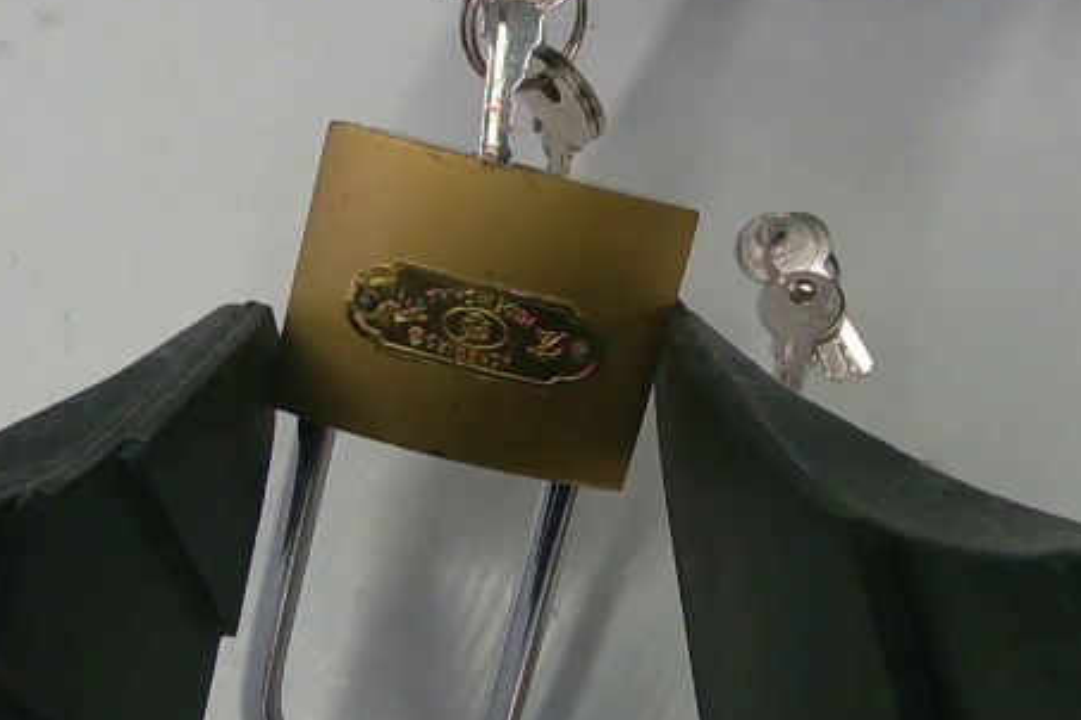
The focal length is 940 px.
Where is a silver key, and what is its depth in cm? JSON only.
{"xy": [566, 110], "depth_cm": 15.2}
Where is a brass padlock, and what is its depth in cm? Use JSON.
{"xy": [480, 306], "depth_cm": 13.8}
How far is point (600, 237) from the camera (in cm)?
13.8
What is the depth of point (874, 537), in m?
0.062
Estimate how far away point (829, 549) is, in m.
0.070
